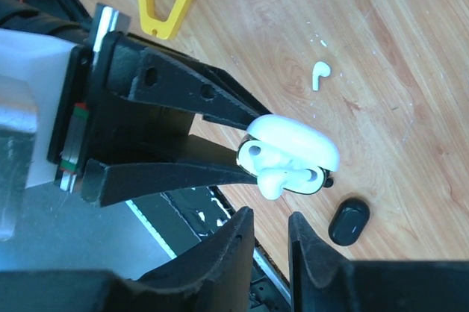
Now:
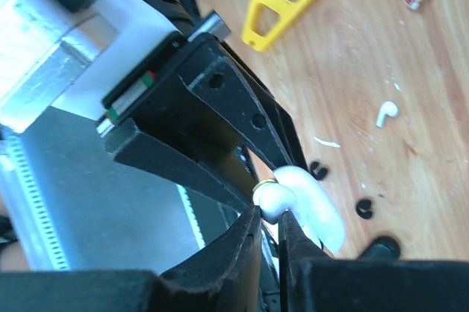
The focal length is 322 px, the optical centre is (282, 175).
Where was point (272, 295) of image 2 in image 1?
[259, 284]
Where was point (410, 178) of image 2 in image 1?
[360, 135]
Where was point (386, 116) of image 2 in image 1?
[320, 78]
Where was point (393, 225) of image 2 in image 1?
[355, 185]
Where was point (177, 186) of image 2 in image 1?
[127, 205]
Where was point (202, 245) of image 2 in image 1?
[173, 254]
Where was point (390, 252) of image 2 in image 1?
[359, 214]
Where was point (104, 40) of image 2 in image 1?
moved
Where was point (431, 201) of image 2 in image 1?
[386, 153]
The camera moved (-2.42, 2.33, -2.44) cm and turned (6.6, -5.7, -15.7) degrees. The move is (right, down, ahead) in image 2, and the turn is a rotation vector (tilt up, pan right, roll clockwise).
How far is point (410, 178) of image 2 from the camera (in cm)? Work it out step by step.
Match in image 1: (360, 135)
Lens distortion: small
With the camera's turn undone = (360, 135) rotated by (-6.6, 5.7, 15.7) degrees = (397, 199)
Shift in y = 199 - 178 = 21 px
Pixels from centre = 199 - 175 = 24 px
Depth = (focal length * move down - pixels from centre * move ahead) / shift = (322 * 2.33 - 24 * (-2.44)) / 21 = (750.26 - (-58.56)) / 21 = 808.82 / 21 = 38.5 cm
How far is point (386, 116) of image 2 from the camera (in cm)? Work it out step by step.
Match in image 1: (320, 78)
Lens distortion: small
With the camera's turn undone = (320, 78) rotated by (-6.6, 5.7, 15.7) degrees = (371, 133)
Shift in y = 133 - 116 = 17 px
Pixels from centre = 133 - 175 = -42 px
Depth = (focal length * move down - pixels from centre * move ahead) / shift = (322 * 2.33 - (-42) * (-2.44)) / 17 = (750.26 - 102.48) / 17 = 647.78 / 17 = 38.1 cm
